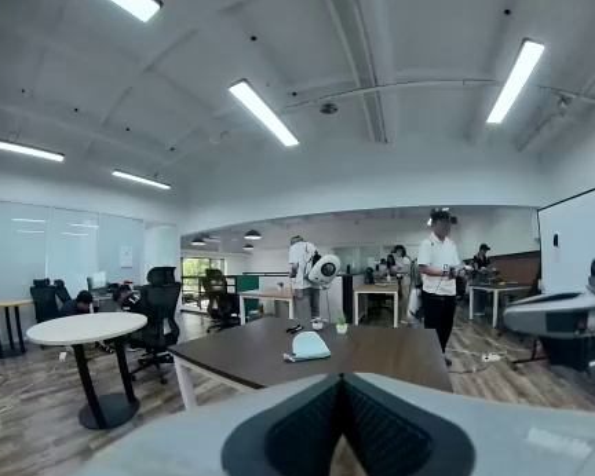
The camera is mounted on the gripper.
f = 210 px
Query: What is the depth value of the point at <190, 142>? Use m.
Result: 4.10 m
Query: I'd like to know which is nearer the camera: the point at <263, 156> or the point at <431, 175>.
Result: The point at <431, 175>
Query: Does the gap between the lens and the point at <192, 139> exceed 1.7 m? (yes/no)
Result: Yes
Query: What's the depth to the point at <322, 131>? Use m.
Result: 3.51 m
Query: I need to know which of the point at <273, 179> and the point at <449, 259> is farther from the camera.
Result: The point at <273, 179>
Query: how far apart the point at <190, 142> and the point at <322, 131>
Use m.
Result: 2.69 m
